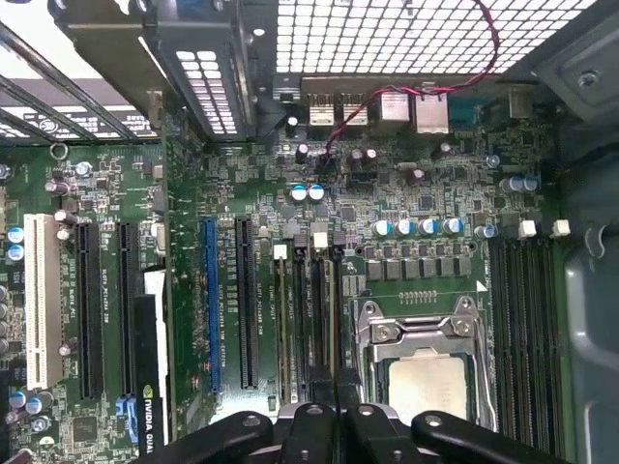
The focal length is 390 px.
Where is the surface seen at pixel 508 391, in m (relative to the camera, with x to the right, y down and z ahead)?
(0.115, 0.088, 0.217)

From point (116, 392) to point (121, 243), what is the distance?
79 millimetres

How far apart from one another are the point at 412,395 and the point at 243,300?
0.105 metres

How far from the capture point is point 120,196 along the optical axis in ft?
0.671

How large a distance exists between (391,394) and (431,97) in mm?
158

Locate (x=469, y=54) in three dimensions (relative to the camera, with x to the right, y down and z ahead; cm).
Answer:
(7.1, -8.1, 16.7)

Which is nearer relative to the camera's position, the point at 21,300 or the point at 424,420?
the point at 424,420

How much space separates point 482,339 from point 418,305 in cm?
4.2

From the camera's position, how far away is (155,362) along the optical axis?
13.6 centimetres

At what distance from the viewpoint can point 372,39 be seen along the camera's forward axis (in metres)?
0.151

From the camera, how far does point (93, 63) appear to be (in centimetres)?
11.6

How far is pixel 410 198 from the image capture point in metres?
0.219

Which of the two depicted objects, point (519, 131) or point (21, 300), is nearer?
point (21, 300)

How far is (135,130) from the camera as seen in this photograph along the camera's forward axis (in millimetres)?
192

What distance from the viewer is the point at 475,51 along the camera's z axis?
0.164 meters

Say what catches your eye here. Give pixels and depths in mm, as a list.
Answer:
- square processor socket [426, 383]: 208 mm
- white latch [319, 239]: 195 mm
- motherboard [415, 192]: 219 mm

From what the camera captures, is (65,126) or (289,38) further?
(65,126)

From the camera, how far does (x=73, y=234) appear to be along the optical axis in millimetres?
197
